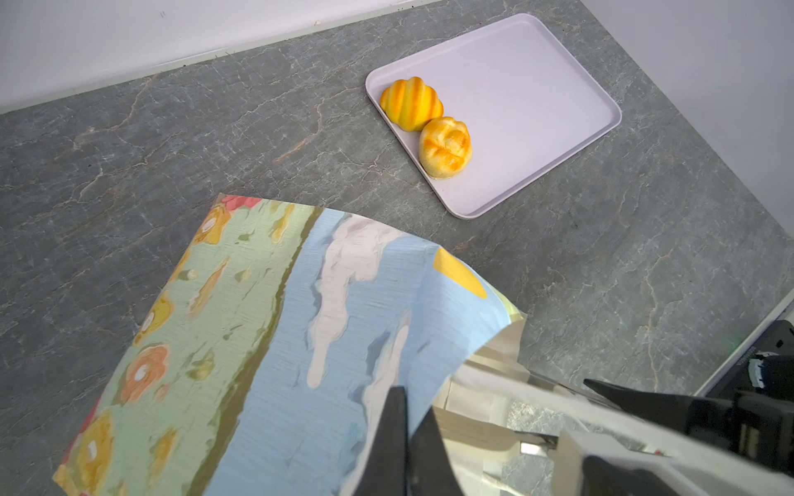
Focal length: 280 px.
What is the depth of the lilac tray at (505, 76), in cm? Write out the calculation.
Physical size ≈ 27.3 cm
Edge pixels: (452, 39), (542, 174)
Size in the image = √((542 − 452)² + (174 − 39)²) = 162 px
Depth = focal length × physical size / size in the image = 280 × 27.3 / 162 = 47.2 cm
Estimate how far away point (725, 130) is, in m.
0.494
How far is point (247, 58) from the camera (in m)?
0.425
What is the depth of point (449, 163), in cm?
37.2
